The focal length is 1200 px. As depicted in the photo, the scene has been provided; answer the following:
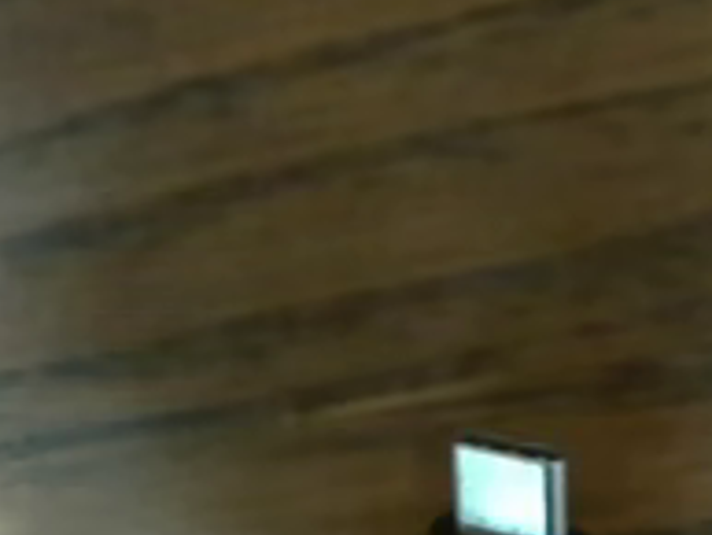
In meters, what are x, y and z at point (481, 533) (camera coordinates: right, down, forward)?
(0.009, 0.019, 0.084)

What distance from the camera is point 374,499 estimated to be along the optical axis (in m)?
0.09

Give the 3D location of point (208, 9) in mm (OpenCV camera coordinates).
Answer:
(-8, -15, 77)

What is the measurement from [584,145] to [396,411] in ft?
0.07

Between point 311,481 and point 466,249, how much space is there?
0.02 meters

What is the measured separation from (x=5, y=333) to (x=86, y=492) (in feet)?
0.04

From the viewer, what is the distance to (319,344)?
8.3 centimetres

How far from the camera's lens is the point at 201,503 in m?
0.09

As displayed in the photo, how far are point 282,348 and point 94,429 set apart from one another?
0.01 meters

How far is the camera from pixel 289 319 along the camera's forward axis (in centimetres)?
8.3

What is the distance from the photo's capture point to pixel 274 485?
0.285ft

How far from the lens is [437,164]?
7.8 cm

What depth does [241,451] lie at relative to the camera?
0.09 metres

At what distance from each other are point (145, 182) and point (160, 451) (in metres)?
0.02

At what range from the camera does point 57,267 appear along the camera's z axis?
84 millimetres

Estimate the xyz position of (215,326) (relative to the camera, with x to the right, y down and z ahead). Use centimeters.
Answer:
(-0.9, 0.4, 8.4)

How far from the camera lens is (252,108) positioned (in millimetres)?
78
